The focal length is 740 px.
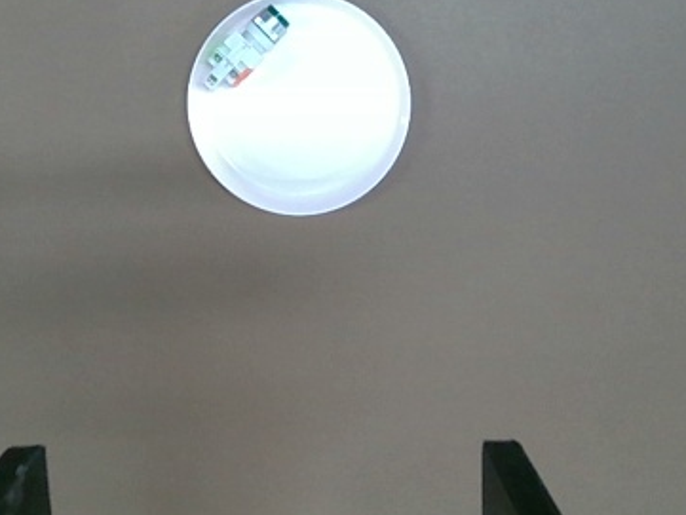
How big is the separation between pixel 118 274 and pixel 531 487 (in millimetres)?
564

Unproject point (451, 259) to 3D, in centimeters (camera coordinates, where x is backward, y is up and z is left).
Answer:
(-64.9, -0.1, -9.4)

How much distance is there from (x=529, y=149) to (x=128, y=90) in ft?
1.129

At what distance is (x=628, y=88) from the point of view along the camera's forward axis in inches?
24.19

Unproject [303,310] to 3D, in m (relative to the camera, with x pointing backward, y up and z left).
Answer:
(-0.658, -0.046, 0.036)

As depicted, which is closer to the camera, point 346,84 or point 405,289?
point 346,84

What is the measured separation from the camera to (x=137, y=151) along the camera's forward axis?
24.42 inches

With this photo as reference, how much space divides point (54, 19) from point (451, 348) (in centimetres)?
44.5

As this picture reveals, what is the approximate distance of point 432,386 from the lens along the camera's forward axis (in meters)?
0.678

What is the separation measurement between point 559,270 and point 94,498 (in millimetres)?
476

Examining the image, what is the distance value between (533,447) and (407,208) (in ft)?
0.826

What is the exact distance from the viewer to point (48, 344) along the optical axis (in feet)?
2.173

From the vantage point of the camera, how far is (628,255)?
65.0 centimetres

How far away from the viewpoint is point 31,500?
0.143 m

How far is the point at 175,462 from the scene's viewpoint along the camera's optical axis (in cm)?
69.3

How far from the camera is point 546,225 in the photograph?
2.108 ft

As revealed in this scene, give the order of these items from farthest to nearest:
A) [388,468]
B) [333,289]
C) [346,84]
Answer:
[388,468], [333,289], [346,84]

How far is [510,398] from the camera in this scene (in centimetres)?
68.2

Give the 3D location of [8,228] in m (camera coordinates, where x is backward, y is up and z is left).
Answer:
(-0.635, 0.025, 0.295)

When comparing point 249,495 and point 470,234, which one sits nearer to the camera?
point 470,234

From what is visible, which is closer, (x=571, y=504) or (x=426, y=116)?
(x=426, y=116)

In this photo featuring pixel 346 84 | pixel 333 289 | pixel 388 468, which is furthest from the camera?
pixel 388 468

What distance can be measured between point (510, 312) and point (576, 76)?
211mm
